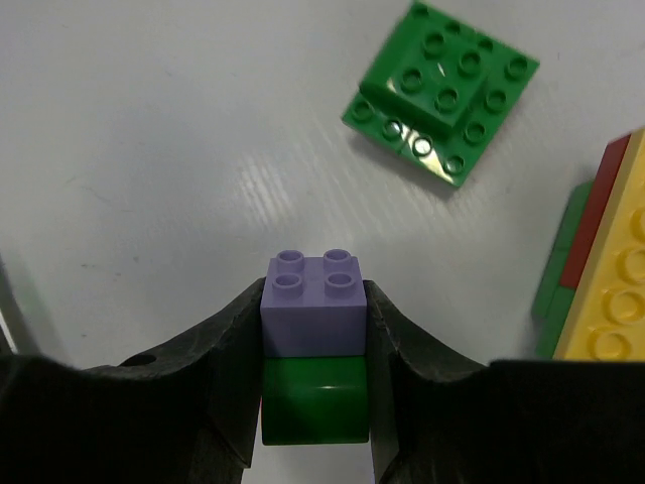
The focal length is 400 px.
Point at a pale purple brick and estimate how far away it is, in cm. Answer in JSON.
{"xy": [314, 303], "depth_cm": 12.1}
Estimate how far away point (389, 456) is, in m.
0.069
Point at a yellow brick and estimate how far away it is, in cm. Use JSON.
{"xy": [606, 320], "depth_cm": 14.6}
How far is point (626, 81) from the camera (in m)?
0.186
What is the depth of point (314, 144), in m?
0.215
